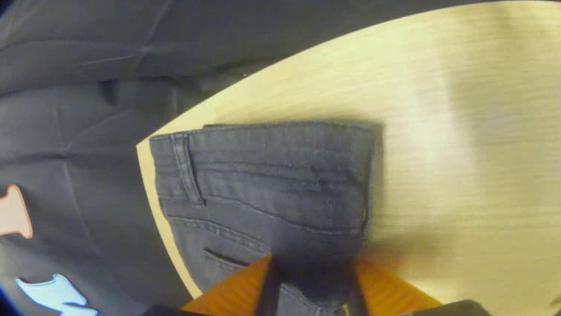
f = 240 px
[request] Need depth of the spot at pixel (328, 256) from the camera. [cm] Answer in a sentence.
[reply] From where the picture was taken, the spot at pixel (328, 256) is about 12.1cm away.
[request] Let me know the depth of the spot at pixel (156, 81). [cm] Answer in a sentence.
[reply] The spot at pixel (156, 81) is at a depth of 54.9cm.
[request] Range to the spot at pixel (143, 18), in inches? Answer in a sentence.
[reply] The range from the camera to the spot at pixel (143, 18) is 10.7in.
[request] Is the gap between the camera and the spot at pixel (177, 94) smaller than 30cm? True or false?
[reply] false
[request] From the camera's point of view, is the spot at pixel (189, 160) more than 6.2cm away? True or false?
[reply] true
